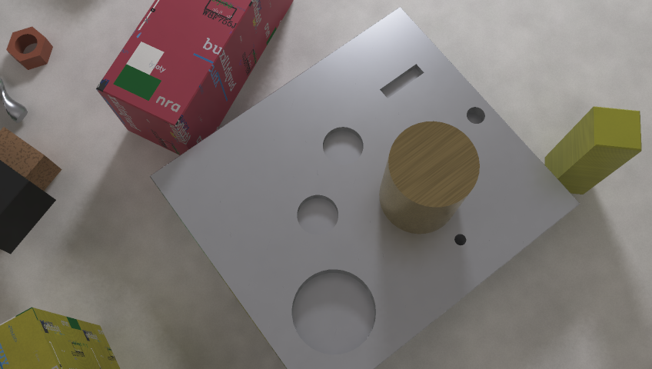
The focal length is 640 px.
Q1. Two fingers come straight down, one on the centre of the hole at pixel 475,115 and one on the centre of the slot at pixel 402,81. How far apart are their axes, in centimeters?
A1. 5.4 centimeters

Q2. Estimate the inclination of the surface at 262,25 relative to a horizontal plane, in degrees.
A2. 90°

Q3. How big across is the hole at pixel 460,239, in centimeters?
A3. 0.7 centimeters

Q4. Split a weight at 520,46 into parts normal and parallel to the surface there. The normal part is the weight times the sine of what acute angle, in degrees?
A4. 90°

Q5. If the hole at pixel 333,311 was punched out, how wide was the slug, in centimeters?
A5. 5.0 centimeters

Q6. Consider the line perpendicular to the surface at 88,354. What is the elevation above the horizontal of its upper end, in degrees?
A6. 0°

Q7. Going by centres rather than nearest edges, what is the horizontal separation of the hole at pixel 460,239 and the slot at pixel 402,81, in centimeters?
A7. 11.3 centimeters

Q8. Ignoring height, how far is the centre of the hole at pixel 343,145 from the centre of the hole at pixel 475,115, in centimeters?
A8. 9.0 centimeters

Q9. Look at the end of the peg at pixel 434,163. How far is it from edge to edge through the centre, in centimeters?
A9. 4.9 centimeters

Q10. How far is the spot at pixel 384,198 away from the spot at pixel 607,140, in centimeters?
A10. 13.3 centimeters

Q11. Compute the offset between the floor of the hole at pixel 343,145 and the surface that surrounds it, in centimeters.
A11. 0.6 centimeters

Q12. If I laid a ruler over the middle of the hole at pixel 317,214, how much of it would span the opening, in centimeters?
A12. 2.6 centimeters

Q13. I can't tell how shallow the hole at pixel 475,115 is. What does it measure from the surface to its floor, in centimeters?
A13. 1.0 centimeters

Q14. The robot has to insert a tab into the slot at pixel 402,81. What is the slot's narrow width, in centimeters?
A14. 0.8 centimeters

